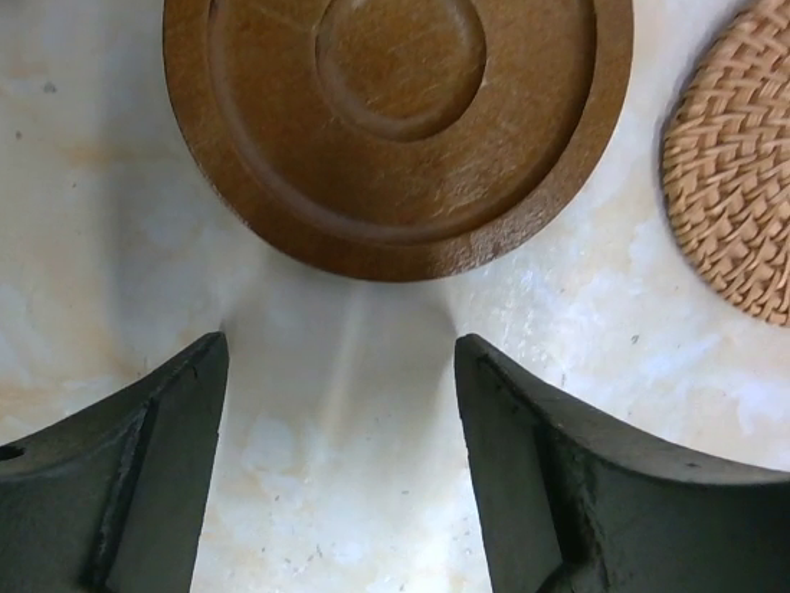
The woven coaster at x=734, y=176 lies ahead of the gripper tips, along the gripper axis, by 3.4 centimeters.
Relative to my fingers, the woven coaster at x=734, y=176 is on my right.
